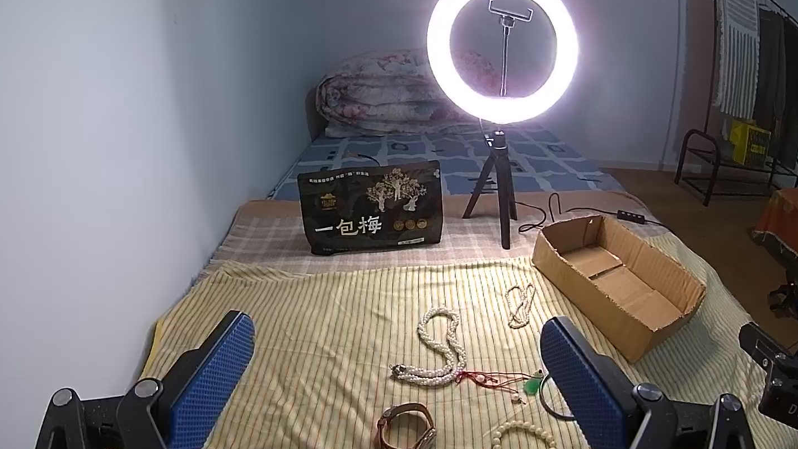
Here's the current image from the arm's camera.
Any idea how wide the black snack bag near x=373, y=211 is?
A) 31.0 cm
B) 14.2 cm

B)

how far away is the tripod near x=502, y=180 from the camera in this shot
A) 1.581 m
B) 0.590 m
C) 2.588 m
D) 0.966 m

B)

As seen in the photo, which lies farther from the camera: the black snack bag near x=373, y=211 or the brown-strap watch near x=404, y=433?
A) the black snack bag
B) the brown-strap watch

A)

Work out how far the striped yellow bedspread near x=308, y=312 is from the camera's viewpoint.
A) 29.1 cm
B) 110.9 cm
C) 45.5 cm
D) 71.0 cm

C)

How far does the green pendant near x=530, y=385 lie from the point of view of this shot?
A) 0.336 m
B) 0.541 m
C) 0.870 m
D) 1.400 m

A)

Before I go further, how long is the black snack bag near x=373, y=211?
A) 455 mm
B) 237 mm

B)

